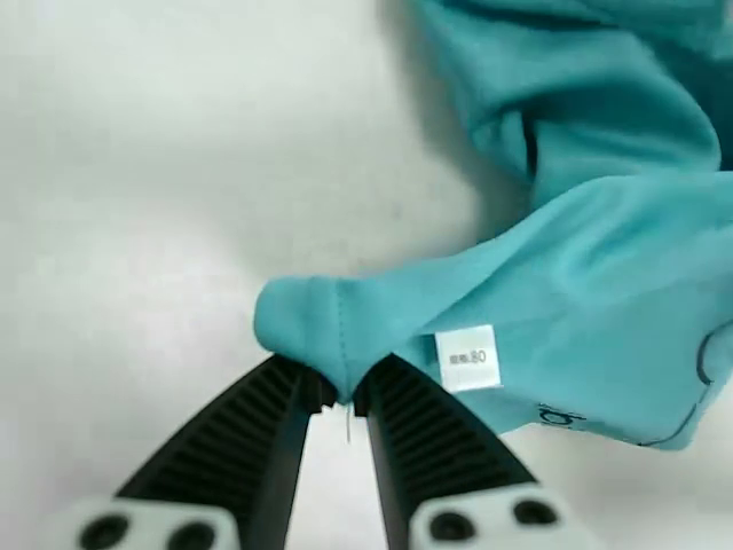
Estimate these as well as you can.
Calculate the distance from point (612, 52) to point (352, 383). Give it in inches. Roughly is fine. 5 in
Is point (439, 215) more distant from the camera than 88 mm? yes
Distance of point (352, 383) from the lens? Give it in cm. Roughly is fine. 12 cm
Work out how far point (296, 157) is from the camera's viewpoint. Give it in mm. 195 mm
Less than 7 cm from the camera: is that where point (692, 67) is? no
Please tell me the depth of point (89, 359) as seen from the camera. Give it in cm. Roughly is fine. 23 cm
